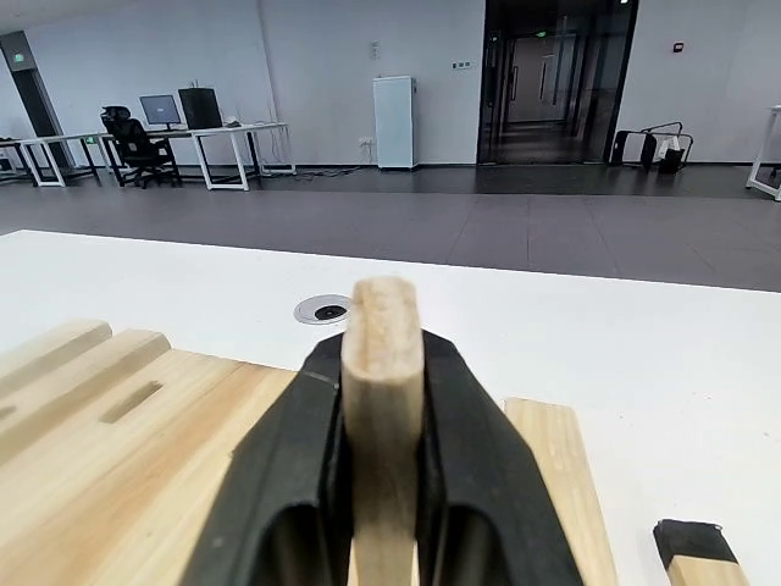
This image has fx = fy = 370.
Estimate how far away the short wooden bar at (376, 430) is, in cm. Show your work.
Actual span ≈ 1.3 cm
Edges: (345, 430), (421, 430)
Span in the image = 421 - 345 = 76 px
Distance = focal length × actual span / span in the image = 370 × 1.3 / 76 = 6.3 cm
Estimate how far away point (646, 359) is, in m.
0.244
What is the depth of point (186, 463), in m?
0.158
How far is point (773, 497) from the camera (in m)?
0.155
